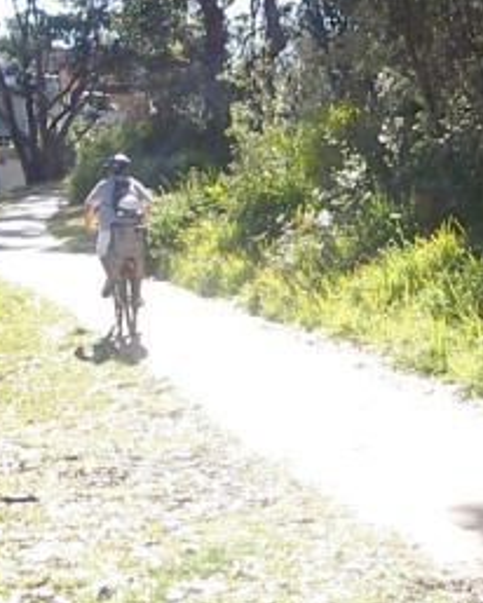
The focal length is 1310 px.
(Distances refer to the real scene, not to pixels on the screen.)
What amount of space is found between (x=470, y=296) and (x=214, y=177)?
13.6m

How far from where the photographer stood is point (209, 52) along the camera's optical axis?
3339 cm

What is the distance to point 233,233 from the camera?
1795 centimetres

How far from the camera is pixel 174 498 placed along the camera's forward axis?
712 cm

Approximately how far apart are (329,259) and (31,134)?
1788 inches

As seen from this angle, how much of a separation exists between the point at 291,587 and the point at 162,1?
3373cm

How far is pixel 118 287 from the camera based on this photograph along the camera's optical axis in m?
12.6

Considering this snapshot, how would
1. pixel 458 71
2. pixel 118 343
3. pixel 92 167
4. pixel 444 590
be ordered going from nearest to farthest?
pixel 444 590 < pixel 118 343 < pixel 458 71 < pixel 92 167

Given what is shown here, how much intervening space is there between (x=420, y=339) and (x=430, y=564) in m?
5.02

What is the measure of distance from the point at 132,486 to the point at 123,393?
294cm

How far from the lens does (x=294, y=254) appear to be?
1511 cm

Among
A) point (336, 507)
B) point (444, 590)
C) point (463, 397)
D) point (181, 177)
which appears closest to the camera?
point (444, 590)

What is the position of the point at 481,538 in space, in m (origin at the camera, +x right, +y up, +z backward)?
(1.12, -1.09, -6.17)

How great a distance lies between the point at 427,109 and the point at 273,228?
2716 millimetres

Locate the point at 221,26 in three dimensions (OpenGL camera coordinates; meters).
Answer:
(-0.54, 7.24, -34.13)

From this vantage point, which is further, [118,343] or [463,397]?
[118,343]

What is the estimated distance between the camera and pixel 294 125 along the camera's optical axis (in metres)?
20.9

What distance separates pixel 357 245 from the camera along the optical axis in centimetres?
1436

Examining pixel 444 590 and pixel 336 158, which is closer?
pixel 444 590

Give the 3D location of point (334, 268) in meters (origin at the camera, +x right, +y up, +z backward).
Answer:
(1.01, 0.36, -14.28)

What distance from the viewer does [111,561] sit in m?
5.88

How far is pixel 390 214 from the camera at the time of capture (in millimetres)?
14405

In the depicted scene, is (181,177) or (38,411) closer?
(38,411)
